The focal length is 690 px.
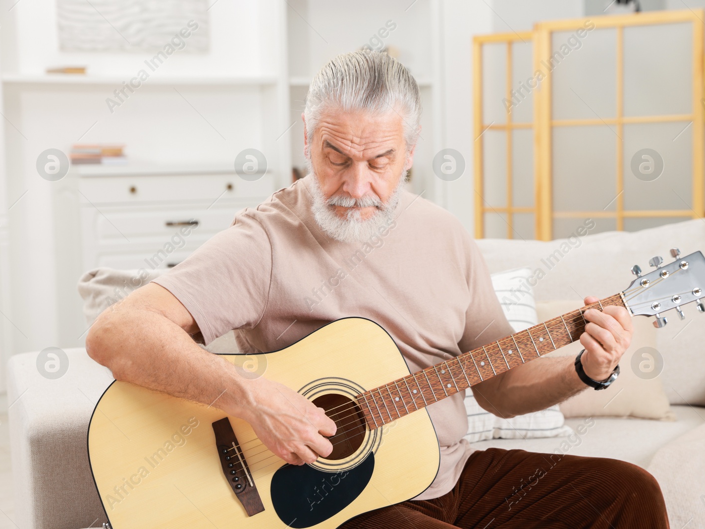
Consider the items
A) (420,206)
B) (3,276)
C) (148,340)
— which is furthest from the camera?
(3,276)

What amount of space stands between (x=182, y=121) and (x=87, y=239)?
1009 mm

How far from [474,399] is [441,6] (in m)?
3.04

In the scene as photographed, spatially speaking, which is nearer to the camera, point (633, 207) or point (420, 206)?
point (420, 206)

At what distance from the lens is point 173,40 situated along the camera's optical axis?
13.6ft

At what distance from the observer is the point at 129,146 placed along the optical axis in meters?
4.14

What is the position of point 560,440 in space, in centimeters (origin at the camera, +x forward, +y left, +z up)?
(183, -55, -47)

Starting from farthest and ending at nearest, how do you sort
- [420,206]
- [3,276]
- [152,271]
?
[3,276] > [152,271] > [420,206]

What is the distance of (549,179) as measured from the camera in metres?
4.26

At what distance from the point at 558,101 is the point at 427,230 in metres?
3.12

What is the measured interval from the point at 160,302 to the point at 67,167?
317 centimetres

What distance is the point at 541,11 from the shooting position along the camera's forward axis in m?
4.94

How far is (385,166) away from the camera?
1.35 meters

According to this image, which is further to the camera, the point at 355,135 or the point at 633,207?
the point at 633,207

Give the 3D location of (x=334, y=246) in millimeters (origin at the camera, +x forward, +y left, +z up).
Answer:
(1401, 36, 37)

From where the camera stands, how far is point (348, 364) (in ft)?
4.27

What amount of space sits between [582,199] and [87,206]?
114 inches

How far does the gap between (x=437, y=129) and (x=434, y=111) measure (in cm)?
11

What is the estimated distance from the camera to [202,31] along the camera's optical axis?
13.9 ft

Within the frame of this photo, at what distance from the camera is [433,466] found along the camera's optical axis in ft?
4.22

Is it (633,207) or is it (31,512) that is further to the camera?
(633,207)

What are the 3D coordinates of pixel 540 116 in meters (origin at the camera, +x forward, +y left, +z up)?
(4.24, -1.15, 0.90)

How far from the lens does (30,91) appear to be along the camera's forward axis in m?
3.91
